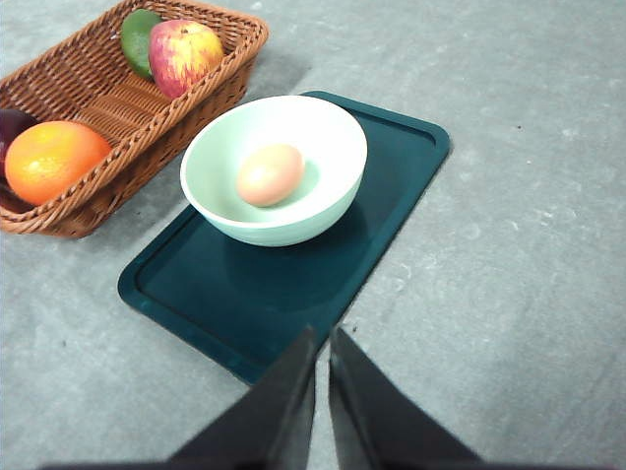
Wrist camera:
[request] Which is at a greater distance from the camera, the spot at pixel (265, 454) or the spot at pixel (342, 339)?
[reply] the spot at pixel (342, 339)
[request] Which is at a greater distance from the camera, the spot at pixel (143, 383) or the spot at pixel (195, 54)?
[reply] the spot at pixel (195, 54)
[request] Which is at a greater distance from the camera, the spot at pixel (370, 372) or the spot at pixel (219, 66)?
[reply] the spot at pixel (219, 66)
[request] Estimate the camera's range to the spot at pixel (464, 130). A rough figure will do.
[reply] 40 cm
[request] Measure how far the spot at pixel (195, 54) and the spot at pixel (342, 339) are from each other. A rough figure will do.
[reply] 36 cm
